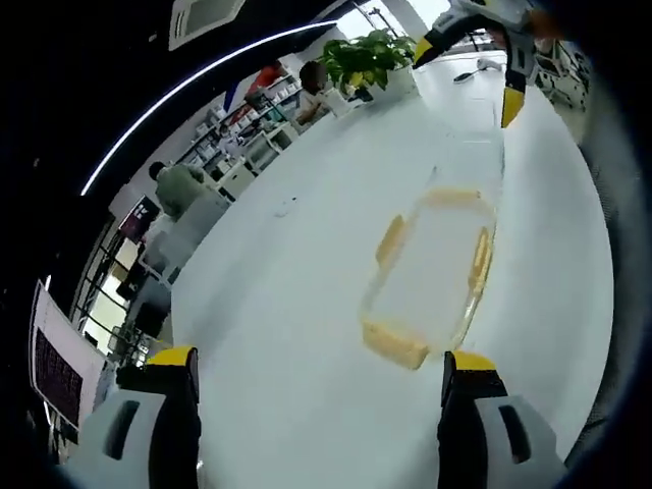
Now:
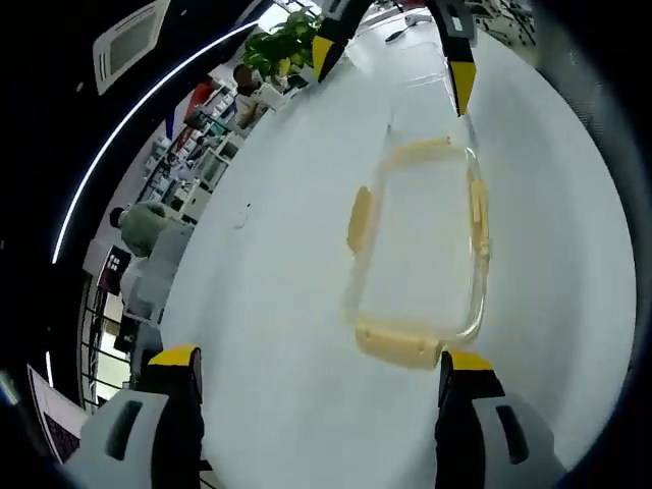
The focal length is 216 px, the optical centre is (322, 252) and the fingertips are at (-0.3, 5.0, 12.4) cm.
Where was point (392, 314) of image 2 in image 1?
[395, 319]
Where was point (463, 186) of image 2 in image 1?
[477, 236]
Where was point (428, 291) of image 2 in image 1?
[427, 309]
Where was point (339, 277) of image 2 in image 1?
[360, 284]
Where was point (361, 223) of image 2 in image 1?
[389, 245]
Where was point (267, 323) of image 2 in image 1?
[286, 308]
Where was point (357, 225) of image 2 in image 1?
[386, 247]
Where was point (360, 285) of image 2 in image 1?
[375, 293]
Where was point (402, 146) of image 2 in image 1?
[442, 188]
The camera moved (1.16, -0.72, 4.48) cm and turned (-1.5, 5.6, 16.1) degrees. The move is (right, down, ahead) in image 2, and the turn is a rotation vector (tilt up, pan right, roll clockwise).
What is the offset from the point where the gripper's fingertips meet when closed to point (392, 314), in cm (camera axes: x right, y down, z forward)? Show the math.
Same point in image 1: (395, 319)
Lens distortion: small
With the camera's turn undone = (395, 319) rotated by (1.5, -5.6, -16.1) degrees = (386, 292)
Shift in y = 292 − 314 = -22 px
Pixels from centre = 292 − 252 = 40 px
Depth = (focal length × move down − pixels from centre × move ahead) / shift = (216 × (-0.72) − 40 × 4.48) / (-22) = (-155.52 − 179.2) / (-22) = -334.72 / (-22) = 15.2 cm
Right of the camera ≈ 5.3 cm
Down from the camera ≈ 4.7 cm
Offset = (right, down, depth) − fingertips = (5.3, 4.7, 15.2) − (-0.3, 5.0, 12.4) = (5.6, -0.3, 2.8) cm
Between the fingers? no
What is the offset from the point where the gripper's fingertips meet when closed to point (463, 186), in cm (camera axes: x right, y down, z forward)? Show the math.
Same point in image 1: (477, 236)
Lens distortion: too large to triangulate
Depth by eye ≈ 15.2 cm
Right of the camera ≈ 12.2 cm
Down from the camera ≈ -5.7 cm
Offset = (right, down, depth) − fingertips = (12.2, -5.7, 15.2) − (-0.3, 5.0, 12.4) = (12.5, -10.7, 2.8) cm
Between the fingers? no
